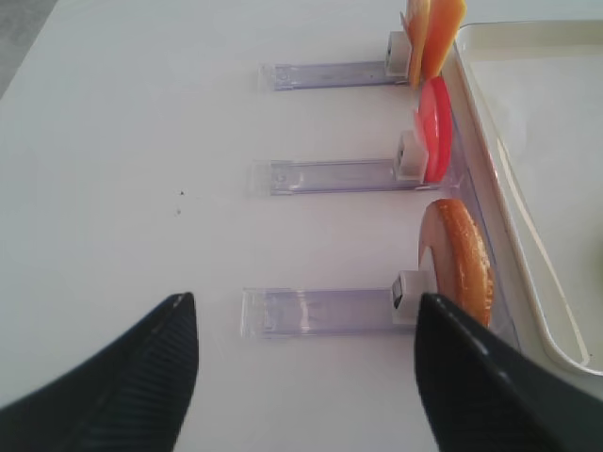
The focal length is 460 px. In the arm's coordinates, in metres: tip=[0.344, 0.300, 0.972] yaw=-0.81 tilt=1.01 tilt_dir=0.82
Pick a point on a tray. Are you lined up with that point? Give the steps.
Tray: pixel (532, 74)
Going straight down, the gripper lands at: (331, 447)
Error right in the image ≈ 0.217 m
Error up in the image ≈ 0.334 m
Image right, in the arm's axes = (cos(yaw), sin(yaw)) = (cos(-0.81), sin(-0.81)) = (0.689, -0.724)
Image up, in the arm's axes = (-sin(yaw), cos(yaw)) = (0.724, 0.689)
Move = error right * image right + error up * image up = 0.217 * (0.689, -0.724) + 0.334 * (0.724, 0.689) = (0.391, 0.073) m
Goal = tip + move = (0.344, 0.300) + (0.391, 0.073) = (0.735, 0.373) m
Length of the move = sqrt(0.391^2 + 0.073^2) = 0.398 m
Lined up (within 0.02 m)? 0.398 >= 0.02, so no
